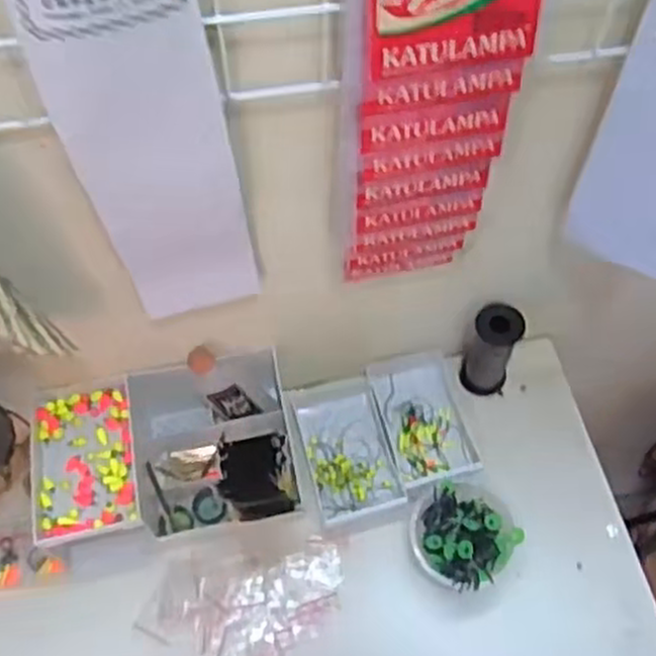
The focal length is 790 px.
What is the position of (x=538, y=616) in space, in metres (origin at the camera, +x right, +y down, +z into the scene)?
(0.198, 0.268, 0.732)

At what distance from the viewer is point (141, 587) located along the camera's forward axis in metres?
0.757

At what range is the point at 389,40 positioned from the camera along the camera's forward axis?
1.398 ft

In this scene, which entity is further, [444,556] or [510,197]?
[444,556]

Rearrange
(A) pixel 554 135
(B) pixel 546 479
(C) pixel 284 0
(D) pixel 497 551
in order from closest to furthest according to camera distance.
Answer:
(C) pixel 284 0 < (A) pixel 554 135 < (D) pixel 497 551 < (B) pixel 546 479

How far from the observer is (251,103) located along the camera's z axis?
1.596ft

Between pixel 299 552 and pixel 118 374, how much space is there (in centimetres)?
24.4

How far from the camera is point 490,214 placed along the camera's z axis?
26.23 inches

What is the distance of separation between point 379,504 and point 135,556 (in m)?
0.237

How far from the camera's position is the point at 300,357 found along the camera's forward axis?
2.567 ft

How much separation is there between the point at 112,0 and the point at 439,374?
1.782 feet

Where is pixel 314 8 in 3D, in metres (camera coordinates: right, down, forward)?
(-0.006, -0.176, 0.429)

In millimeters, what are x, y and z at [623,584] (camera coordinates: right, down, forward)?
(283, 244, 742)

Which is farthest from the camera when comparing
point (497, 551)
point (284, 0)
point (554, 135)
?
point (497, 551)

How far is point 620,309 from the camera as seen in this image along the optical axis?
0.990m

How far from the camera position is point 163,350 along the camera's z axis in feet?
2.543

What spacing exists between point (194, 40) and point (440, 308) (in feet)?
1.406

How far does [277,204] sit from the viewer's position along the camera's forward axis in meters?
0.594

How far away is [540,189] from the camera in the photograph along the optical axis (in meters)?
0.646

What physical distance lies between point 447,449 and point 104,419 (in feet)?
1.109

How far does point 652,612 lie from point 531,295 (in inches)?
12.63

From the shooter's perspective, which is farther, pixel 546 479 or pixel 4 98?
pixel 546 479

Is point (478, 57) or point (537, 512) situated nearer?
point (478, 57)
